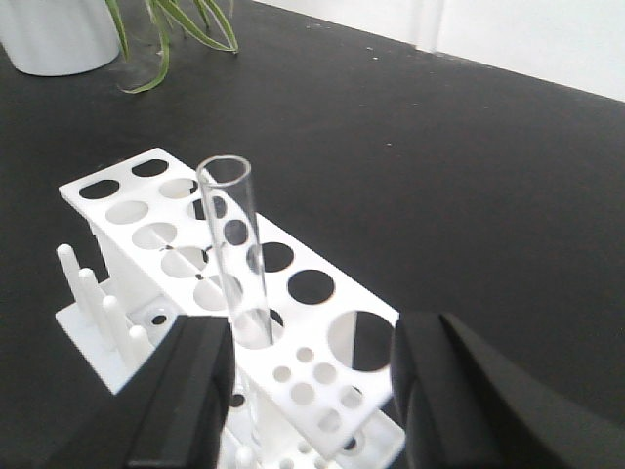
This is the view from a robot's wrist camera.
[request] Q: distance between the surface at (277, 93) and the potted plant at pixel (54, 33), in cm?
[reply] 28.9
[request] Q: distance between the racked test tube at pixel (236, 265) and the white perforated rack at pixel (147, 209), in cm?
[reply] 12.4
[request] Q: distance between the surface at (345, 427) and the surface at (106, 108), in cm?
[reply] 51.8
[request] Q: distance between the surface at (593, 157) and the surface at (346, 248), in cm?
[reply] 30.6
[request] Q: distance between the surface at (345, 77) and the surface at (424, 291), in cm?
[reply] 39.1
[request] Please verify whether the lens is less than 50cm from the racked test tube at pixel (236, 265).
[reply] Yes
